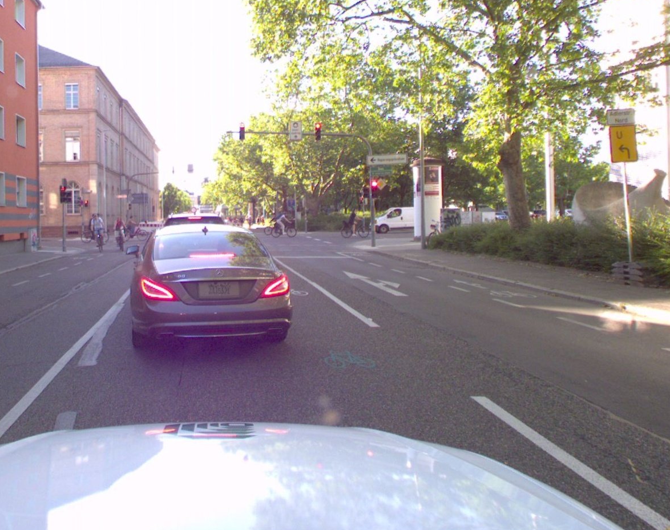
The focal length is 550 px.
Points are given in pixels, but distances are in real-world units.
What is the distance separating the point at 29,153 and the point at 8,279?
41.8ft

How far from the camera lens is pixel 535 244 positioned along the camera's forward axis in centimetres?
1653

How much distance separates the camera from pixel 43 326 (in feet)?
24.3

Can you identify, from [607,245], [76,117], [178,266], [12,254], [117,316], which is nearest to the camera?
[178,266]

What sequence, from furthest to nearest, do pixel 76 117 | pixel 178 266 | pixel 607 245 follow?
1. pixel 76 117
2. pixel 607 245
3. pixel 178 266

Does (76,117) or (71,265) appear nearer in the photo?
(71,265)

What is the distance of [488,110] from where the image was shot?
695 inches

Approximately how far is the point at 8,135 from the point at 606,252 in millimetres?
21172

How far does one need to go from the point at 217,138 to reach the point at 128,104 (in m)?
16.0

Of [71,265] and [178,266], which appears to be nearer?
[178,266]

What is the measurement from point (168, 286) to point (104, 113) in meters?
44.5

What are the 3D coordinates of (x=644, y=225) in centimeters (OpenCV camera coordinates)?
(638, -93, 1397)

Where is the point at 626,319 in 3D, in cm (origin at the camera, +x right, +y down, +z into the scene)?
(403, 72, 946)

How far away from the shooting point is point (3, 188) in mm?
20248

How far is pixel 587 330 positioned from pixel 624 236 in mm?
6023

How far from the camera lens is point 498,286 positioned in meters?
13.2

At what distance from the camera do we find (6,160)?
20411 millimetres

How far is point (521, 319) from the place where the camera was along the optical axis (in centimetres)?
913

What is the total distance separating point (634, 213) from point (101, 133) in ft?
129

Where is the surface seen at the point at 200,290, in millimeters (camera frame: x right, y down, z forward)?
(-1444, 278, 5696)

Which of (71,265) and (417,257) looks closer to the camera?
(71,265)

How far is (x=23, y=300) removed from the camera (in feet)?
32.1

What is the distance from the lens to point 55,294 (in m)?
10.6
